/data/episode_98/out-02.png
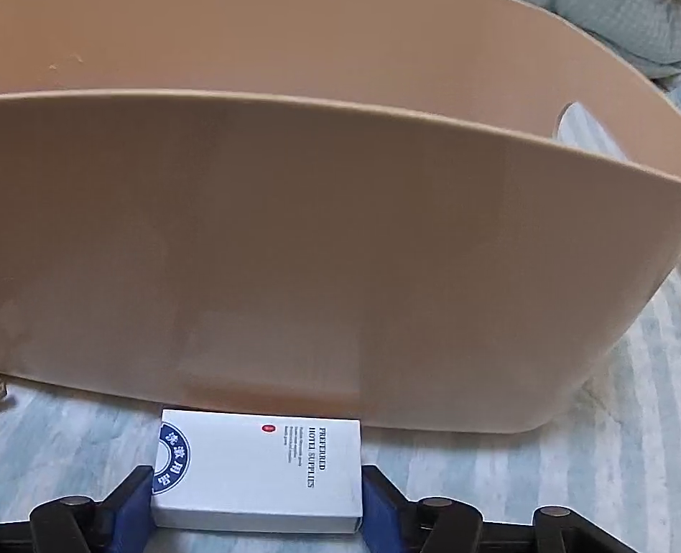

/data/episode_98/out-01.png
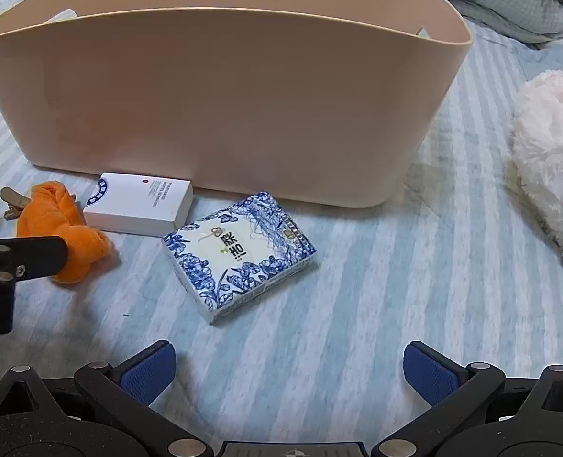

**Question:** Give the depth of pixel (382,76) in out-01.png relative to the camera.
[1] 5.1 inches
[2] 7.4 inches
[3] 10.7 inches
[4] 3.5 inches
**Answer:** [1] 5.1 inches

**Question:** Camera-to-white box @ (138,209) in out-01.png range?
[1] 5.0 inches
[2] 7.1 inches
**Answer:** [2] 7.1 inches

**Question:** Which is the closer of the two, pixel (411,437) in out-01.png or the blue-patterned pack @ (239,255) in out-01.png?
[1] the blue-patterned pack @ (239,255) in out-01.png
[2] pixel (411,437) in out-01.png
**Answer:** [2] pixel (411,437) in out-01.png

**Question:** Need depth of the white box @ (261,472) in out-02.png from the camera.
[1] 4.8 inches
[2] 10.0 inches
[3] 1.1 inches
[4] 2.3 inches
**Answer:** [1] 4.8 inches

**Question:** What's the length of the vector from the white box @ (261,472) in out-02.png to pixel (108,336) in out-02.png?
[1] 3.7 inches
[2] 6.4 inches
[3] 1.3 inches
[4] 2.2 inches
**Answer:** [4] 2.2 inches

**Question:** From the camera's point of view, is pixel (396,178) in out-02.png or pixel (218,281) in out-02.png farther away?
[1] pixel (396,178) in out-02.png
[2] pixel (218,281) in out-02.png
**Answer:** [2] pixel (218,281) in out-02.png

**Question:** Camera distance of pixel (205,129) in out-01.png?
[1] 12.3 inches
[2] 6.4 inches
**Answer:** [2] 6.4 inches

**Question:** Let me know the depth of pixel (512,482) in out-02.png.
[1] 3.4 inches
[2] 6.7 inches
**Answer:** [2] 6.7 inches

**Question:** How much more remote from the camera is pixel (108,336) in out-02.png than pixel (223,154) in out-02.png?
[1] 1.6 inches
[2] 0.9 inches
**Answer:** [1] 1.6 inches

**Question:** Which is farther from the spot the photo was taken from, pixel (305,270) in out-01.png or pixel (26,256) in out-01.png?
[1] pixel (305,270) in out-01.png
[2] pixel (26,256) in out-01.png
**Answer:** [1] pixel (305,270) in out-01.png

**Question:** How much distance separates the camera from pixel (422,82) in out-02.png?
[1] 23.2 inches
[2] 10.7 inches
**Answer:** [2] 10.7 inches

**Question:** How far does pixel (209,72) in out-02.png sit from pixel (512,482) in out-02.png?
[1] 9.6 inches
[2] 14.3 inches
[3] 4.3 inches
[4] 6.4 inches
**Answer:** [1] 9.6 inches

